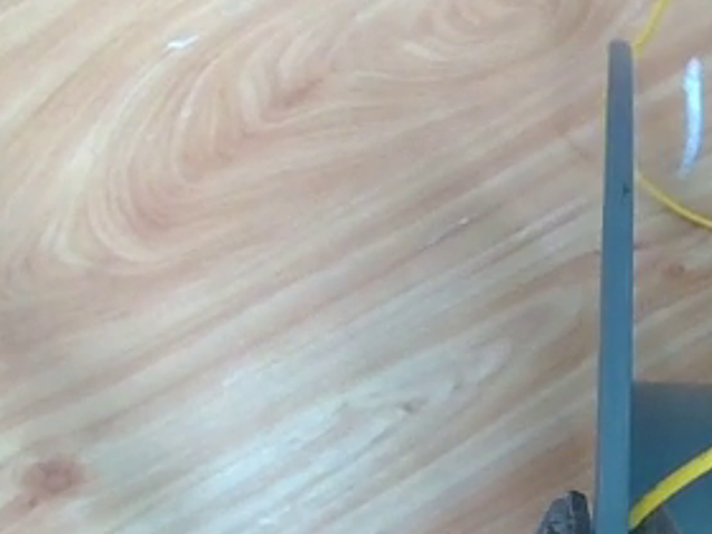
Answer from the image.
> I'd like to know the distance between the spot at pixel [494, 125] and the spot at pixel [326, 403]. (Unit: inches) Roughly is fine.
4 inches
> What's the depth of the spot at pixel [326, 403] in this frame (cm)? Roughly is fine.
32 centimeters
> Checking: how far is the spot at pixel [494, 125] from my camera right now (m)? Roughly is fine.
0.32 meters
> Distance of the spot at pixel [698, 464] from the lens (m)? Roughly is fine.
0.16 meters
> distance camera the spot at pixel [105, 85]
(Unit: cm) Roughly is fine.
33 centimeters
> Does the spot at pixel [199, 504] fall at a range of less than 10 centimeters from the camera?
no
